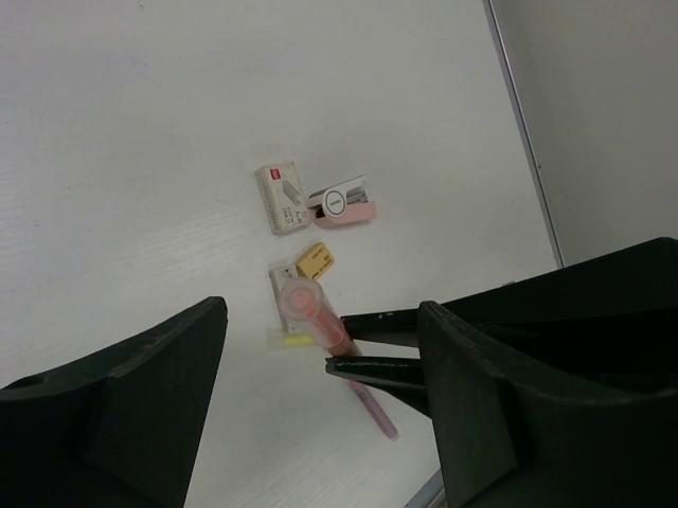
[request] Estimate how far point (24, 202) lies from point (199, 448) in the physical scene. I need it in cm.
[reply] It's about 19.4 cm.
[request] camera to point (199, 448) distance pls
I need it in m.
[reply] Approximately 0.289 m.
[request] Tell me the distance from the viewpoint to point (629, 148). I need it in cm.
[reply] Roughly 61.9 cm from the viewpoint.
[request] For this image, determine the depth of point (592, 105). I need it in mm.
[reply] Roughly 631 mm from the viewpoint.
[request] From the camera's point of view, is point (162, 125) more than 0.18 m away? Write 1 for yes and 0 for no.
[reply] 1
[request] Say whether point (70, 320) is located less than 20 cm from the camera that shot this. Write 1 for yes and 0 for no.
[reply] 0
